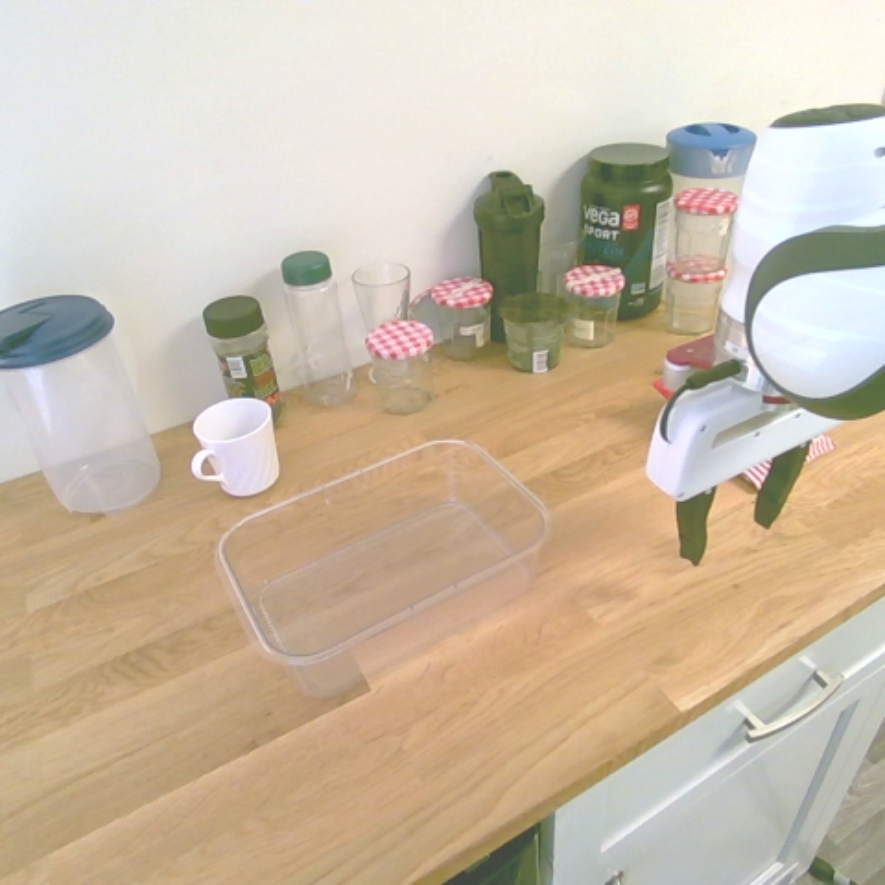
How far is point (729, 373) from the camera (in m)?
0.514
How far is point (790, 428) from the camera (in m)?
0.566
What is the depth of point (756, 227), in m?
0.464
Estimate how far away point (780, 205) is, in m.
0.446
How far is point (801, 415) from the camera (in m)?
0.565
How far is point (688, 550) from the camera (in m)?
0.620
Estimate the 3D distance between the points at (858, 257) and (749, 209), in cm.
13.8
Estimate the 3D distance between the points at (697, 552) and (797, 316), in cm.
28.8
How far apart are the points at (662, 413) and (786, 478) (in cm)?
18.1
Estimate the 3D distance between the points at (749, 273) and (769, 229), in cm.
3.4
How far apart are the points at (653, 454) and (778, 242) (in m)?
0.166
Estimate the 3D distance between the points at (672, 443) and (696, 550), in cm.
13.5
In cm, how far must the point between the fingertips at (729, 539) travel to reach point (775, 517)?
4.5
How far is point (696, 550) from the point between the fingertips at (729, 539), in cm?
5.3
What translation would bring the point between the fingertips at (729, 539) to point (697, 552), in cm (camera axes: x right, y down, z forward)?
-3.9, 0.6, -3.5
